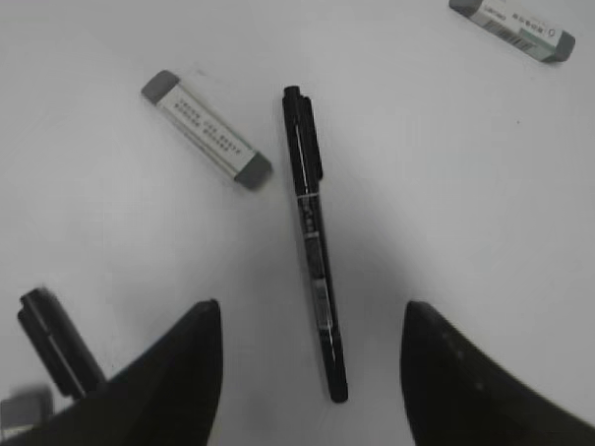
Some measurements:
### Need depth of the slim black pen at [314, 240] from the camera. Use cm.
21.1 cm.

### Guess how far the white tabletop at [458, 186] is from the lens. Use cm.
23.0 cm.

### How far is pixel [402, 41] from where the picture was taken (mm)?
229 mm.

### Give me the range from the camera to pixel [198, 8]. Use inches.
8.5 in.

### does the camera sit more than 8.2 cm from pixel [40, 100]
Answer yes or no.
Yes.

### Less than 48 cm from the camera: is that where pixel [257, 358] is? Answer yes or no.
Yes.

